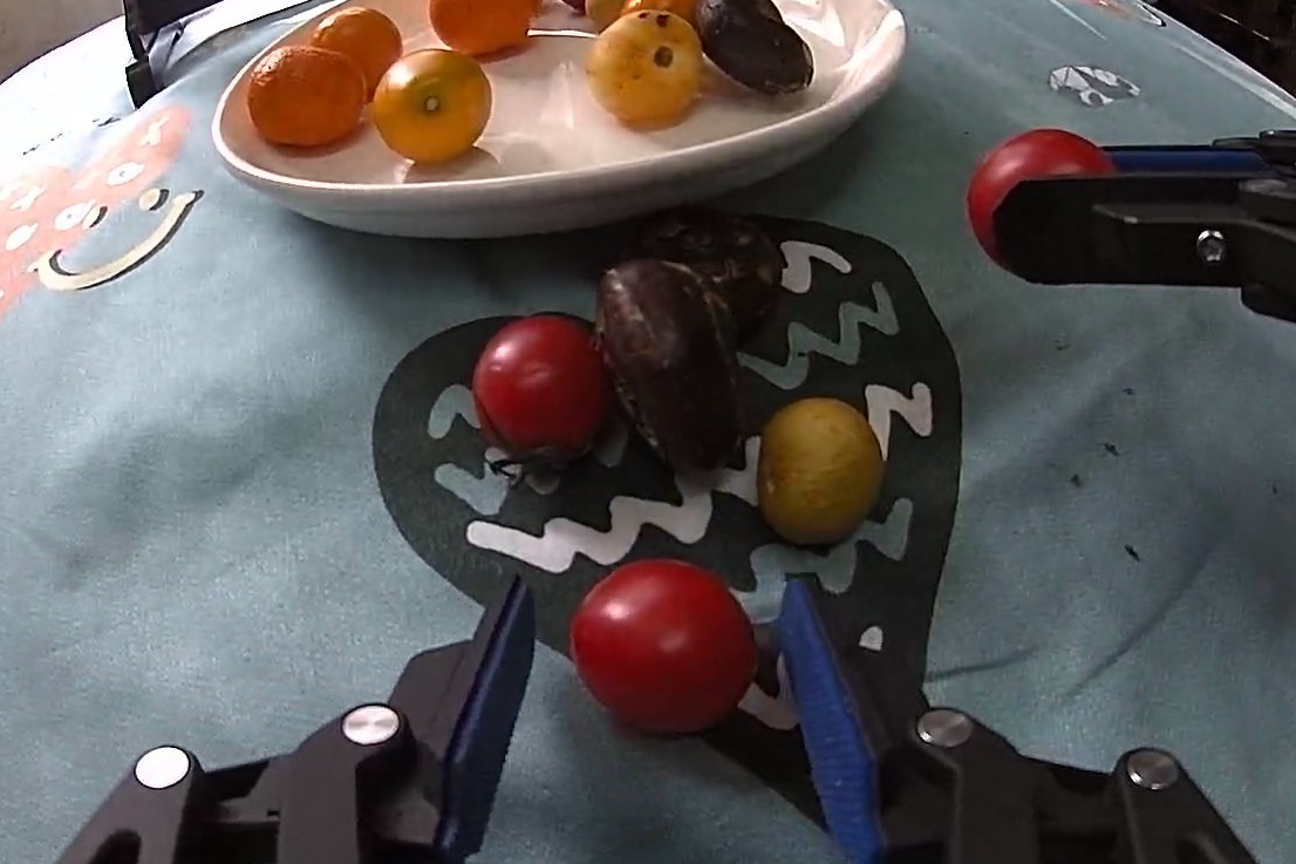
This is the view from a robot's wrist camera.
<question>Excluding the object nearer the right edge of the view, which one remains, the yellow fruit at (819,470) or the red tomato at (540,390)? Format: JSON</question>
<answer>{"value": "the red tomato"}</answer>
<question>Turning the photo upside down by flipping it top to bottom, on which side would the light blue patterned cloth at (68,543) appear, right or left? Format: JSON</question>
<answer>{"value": "left"}</answer>
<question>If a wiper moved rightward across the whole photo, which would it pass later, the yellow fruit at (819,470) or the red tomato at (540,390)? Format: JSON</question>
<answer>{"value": "the yellow fruit"}</answer>
